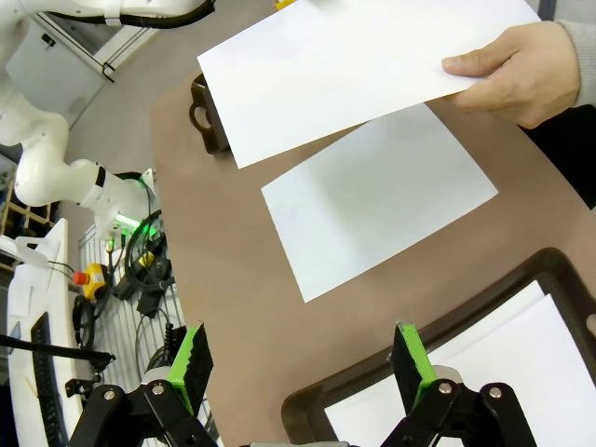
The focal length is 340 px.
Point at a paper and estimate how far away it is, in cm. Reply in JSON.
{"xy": [398, 179], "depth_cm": 44.7}
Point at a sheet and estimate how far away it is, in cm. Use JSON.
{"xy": [535, 337], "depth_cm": 29.9}
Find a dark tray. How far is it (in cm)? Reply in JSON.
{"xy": [304, 419], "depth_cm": 37.3}
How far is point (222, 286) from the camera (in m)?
0.509
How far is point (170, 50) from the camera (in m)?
3.015
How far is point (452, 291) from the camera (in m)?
0.366
